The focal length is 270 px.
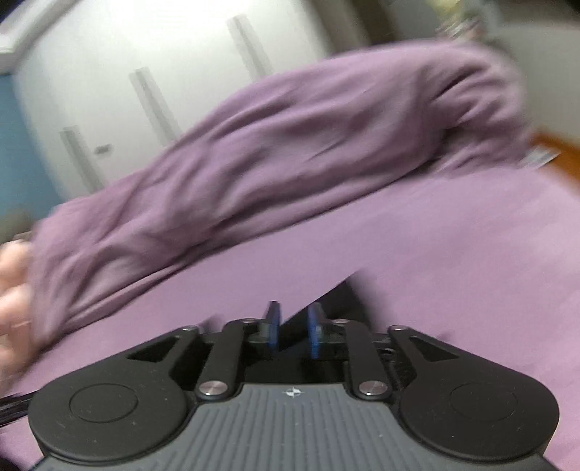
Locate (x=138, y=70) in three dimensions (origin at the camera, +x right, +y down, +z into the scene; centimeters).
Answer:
(-110.3, -124.0, 139.8)

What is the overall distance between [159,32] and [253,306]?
204.3cm

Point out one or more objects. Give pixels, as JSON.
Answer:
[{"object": "black garment", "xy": [340, 300]}]

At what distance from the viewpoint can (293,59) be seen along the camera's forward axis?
1565 millimetres

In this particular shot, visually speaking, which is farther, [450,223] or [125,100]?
[125,100]

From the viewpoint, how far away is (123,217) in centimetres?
48.4

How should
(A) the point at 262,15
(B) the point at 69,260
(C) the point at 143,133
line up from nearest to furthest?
(B) the point at 69,260 < (A) the point at 262,15 < (C) the point at 143,133

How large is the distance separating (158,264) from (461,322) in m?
0.463

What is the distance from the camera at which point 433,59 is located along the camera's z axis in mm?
283

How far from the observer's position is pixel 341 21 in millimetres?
2403

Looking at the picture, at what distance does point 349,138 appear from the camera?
1.190ft

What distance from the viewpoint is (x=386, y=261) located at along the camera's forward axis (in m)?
0.261

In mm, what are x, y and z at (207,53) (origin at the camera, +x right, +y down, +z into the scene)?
(-588, -1313, 1456)

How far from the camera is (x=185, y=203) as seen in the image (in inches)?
16.13

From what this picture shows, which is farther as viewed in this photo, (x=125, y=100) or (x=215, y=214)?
(x=125, y=100)

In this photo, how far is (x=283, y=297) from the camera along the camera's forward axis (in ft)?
0.952

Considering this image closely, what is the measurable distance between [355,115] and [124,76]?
1965 mm

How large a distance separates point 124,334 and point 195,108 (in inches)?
68.65
